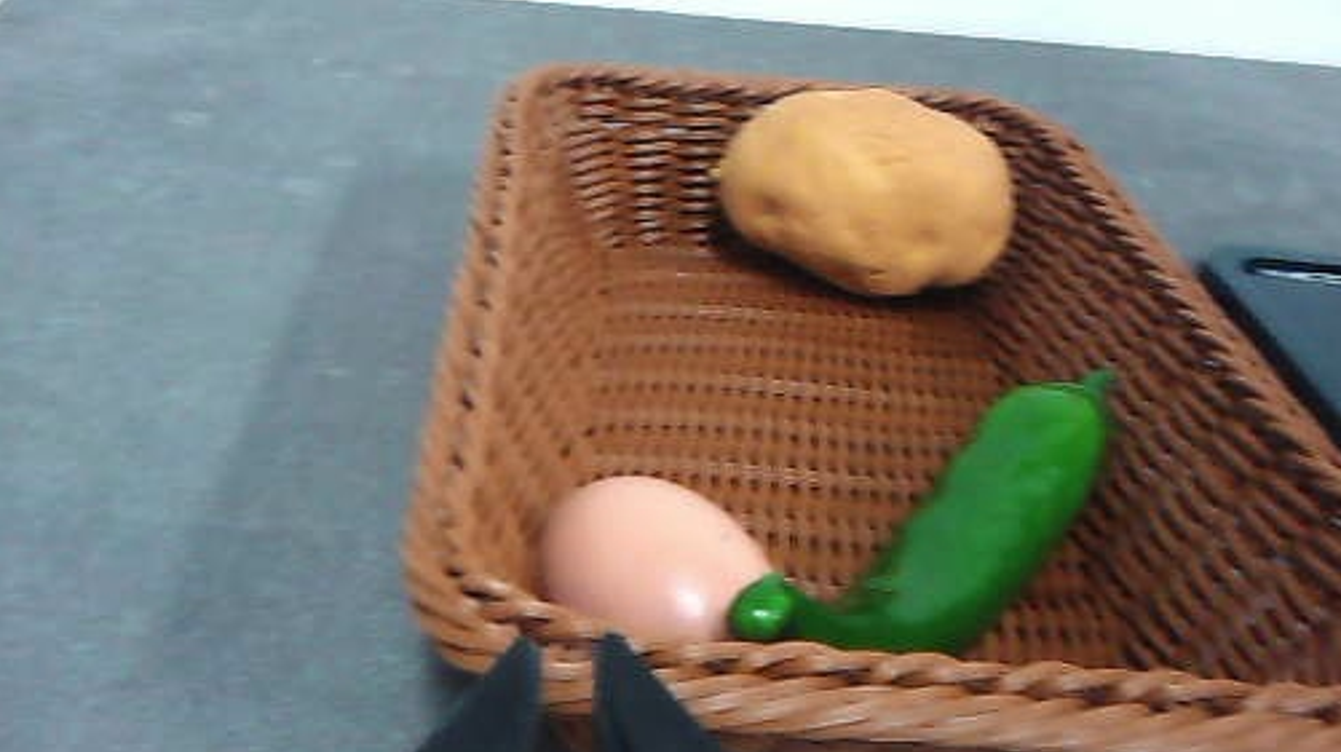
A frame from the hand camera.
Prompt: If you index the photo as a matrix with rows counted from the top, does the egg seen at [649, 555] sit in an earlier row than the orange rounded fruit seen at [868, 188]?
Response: no

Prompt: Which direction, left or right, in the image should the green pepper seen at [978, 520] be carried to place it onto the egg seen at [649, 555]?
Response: left

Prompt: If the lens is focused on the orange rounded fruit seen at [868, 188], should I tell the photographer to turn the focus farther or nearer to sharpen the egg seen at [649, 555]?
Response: nearer

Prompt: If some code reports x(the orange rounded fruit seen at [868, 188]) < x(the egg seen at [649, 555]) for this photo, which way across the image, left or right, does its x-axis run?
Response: left

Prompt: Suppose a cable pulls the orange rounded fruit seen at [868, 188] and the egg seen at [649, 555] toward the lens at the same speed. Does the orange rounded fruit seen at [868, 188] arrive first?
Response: no

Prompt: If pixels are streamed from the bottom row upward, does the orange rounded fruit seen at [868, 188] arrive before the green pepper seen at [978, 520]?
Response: no

